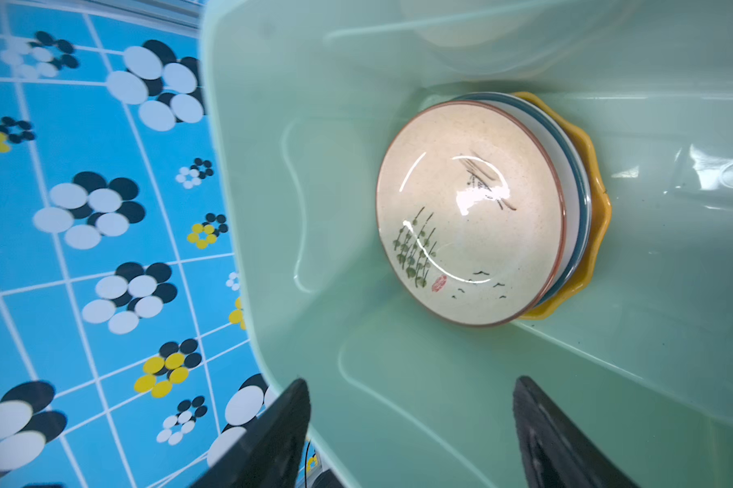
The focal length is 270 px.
(1) Which side of the frame should the arm head for if it wants to touch the yellow scalloped plate at (x=579, y=282): right or left?
Options: right | left
Solution: right
(2) With x growing to the right, is centre_x minus the mint-green plastic bin at (x=652, y=356)'s x greater than zero?
Options: yes | no
Solution: no
